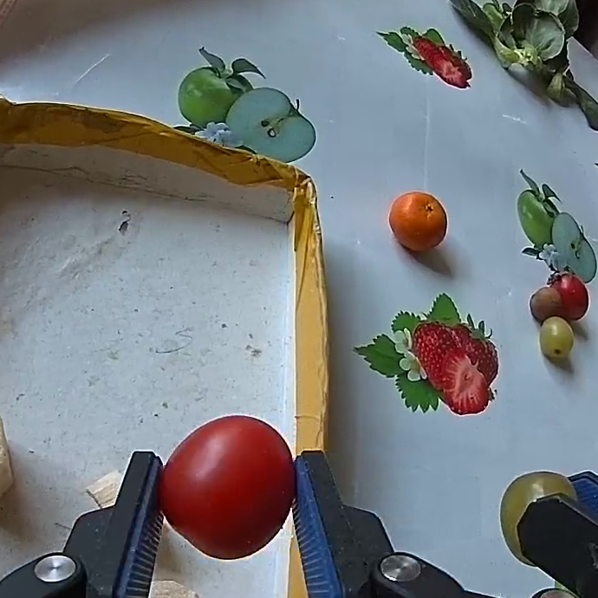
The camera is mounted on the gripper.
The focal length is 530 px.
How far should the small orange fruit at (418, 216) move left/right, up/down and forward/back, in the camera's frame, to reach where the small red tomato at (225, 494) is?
left: 11.1 cm, down: 10.0 cm, back: 18.2 cm
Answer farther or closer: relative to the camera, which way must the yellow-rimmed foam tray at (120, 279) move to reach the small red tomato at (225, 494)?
closer
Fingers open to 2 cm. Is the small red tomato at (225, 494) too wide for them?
yep
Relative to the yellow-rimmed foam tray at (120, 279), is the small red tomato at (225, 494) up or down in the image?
down
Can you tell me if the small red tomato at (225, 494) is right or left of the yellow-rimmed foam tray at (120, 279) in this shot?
right
